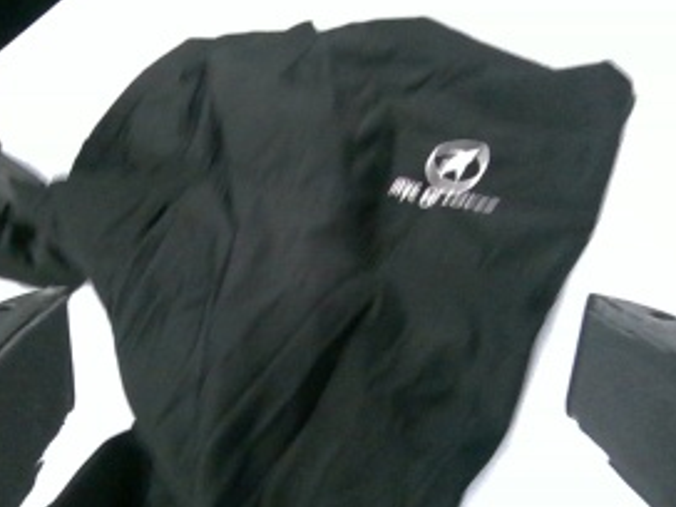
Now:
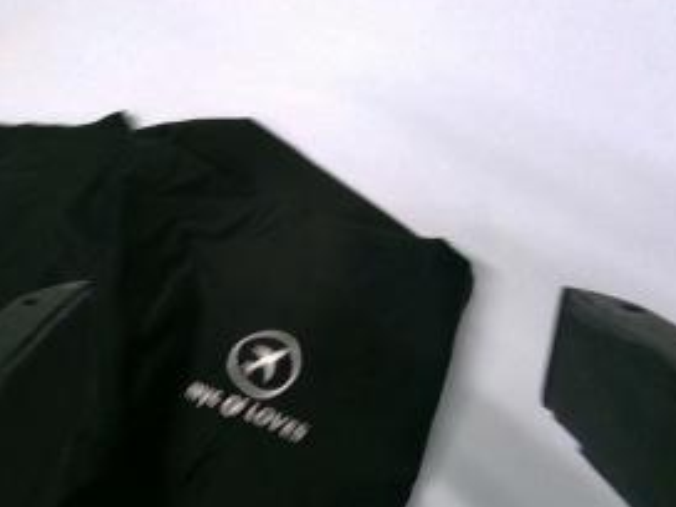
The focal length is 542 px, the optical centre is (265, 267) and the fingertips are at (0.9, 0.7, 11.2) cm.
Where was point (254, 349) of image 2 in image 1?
[448, 150]
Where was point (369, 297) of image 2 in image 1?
[542, 112]
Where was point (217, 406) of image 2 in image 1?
[416, 200]
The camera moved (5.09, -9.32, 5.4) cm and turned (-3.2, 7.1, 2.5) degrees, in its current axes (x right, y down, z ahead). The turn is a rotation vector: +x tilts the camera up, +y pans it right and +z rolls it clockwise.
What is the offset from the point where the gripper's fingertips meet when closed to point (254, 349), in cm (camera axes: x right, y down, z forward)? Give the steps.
In image 1: (448, 150)
Lens distortion: small
Corrected for the turn = (448, 150) rotated by (3.2, -7.1, -2.5) degrees = (372, 116)
Parallax in y = 116 − 349 = -233 px
Pixels from centre = 116 − 267 = -151 px
Depth = (focal length × move down − pixels from centre × move ahead) / parallax = (542 × (-9.32) − (-151) × 5.4) / (-233) = (-5051.44 − (-815.4)) / (-233) = -4236.04 / (-233) = 18.2 cm
Right of the camera = (x − centre x) × depth / focal length = (254 − 265) × 18.2 / 542 = -0.4 cm
Down from the camera = (y − centre y) × depth / focal length = (349 − 267) × 18.2 / 542 = 2.8 cm
Offset = (right, down, depth) − fingertips = (-0.4, 2.8, 18.2) − (0.9, 0.7, 11.2) = (-1.3, 2.1, 7.0) cm
Is that point where the fingertips would close? no
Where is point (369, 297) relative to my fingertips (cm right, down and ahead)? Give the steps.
In image 1: (542, 112)
Lens distortion: small
Corrected for the turn = (542, 112) rotated by (3.2, -7.1, -2.5) degrees = (459, 78)
Parallax in y = 78 − 297 = -219 px
Pixels from centre = 78 − 267 = -189 px
Depth = (focal length × move down − pixels from centre × move ahead) / parallax = (542 × (-9.32) − (-189) × 5.4) / (-219) = (-5051.44 − (-1020.6)) / (-219) = -4030.84 / (-219) = 18.4 cm
Right of the camera = (x − centre x) × depth / focal length = (369 − 265) × 18.4 / 542 = 3.5 cm
Down from the camera = (y − centre y) × depth / focal length = (297 − 267) × 18.4 / 542 = 1.0 cm
Offset = (right, down, depth) − fingertips = (3.5, 1.0, 18.4) − (0.9, 0.7, 11.2) = (2.6, 0.3, 7.2) cm
Is that point where the fingertips would close? no
